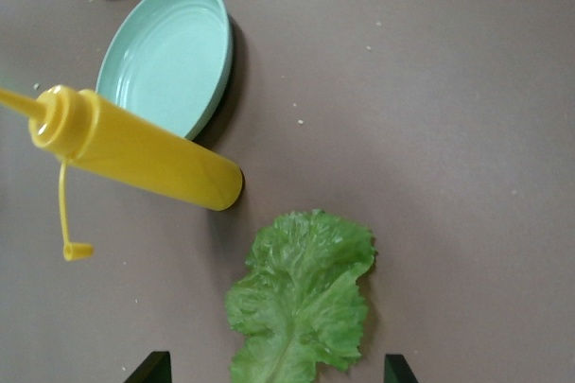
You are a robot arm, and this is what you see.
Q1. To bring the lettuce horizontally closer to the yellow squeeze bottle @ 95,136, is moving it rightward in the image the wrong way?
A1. yes

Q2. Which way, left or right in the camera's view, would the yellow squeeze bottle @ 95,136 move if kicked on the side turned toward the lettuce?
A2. left

